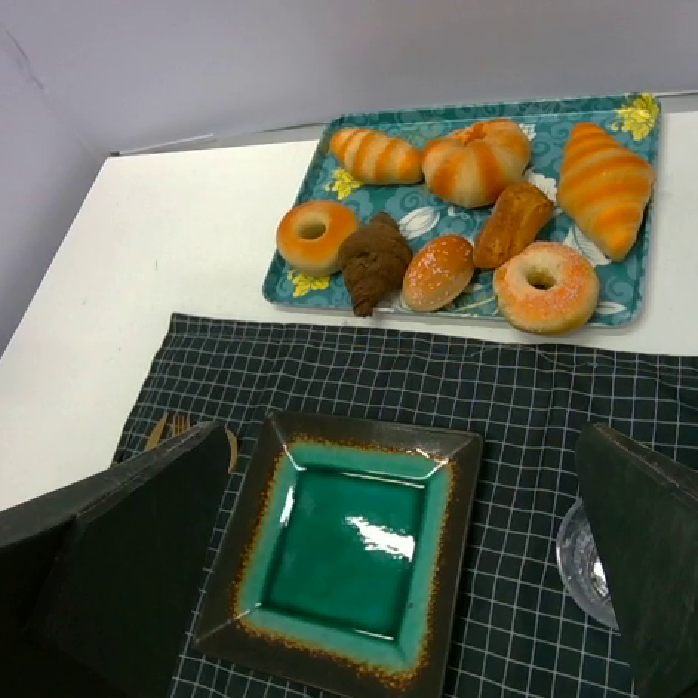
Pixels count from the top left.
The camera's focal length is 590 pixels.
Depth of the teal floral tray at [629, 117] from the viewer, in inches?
22.7 in.

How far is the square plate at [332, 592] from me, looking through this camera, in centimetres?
45.8 cm.

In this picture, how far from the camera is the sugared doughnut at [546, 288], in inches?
19.7 in.

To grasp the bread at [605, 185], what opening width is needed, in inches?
3.5 in.

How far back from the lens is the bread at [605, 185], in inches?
19.4 in.

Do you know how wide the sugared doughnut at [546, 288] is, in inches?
3.2 in.

